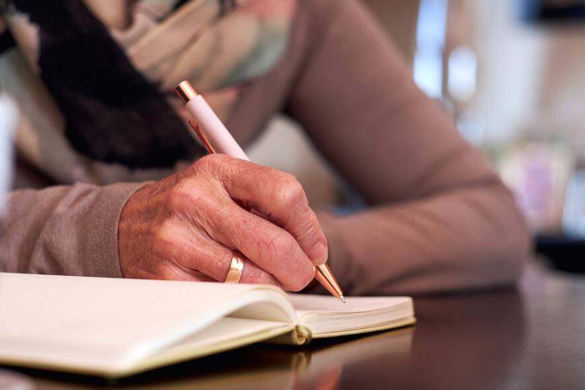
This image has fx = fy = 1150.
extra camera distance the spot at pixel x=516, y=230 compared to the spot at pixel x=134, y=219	23.9 cm
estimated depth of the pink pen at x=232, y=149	55.2 cm
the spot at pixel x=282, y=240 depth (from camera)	49.7 cm
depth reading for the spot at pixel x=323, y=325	46.4 cm
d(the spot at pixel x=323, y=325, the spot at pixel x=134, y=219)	11.4 cm
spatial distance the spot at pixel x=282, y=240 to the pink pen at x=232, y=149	7.4 cm
